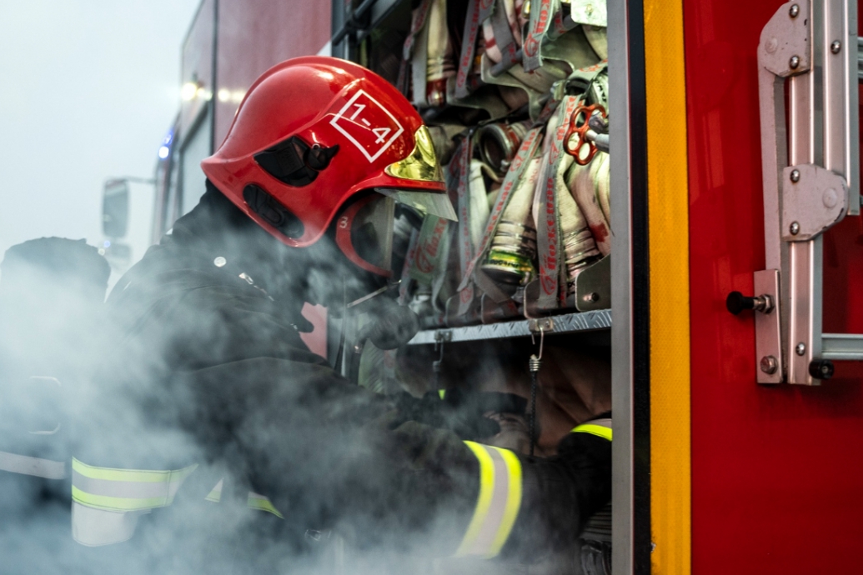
**Quick check: the red fire helmet wider than 0.16 meters? Yes or no?**
yes

**How far from the camera would you say the red fire helmet is? Give it in meters.**
1.144 meters from the camera.

**Give me the depth of the compartment shelf. Give it in meters.**
1.198 meters.

